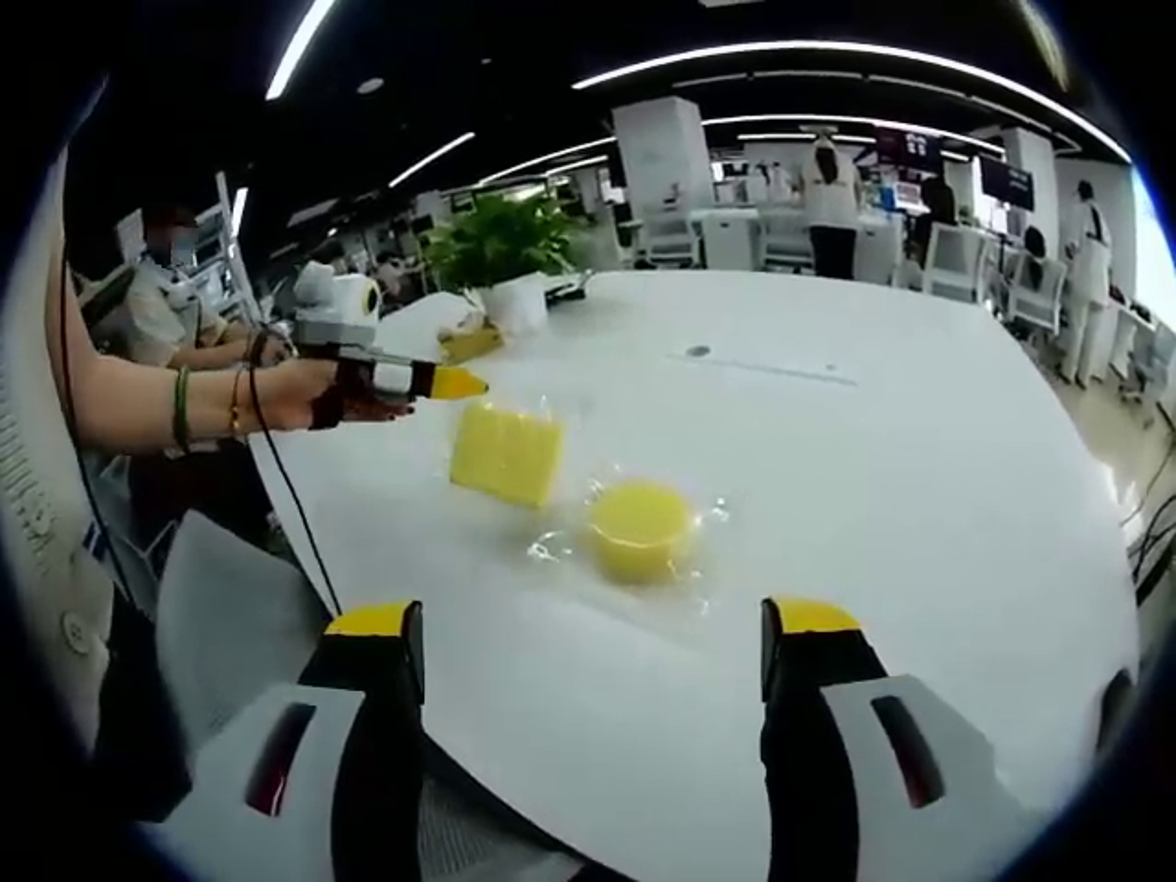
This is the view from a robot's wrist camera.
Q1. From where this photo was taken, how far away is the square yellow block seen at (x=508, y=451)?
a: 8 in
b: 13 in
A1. b

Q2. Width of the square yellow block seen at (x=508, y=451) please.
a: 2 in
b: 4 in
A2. b

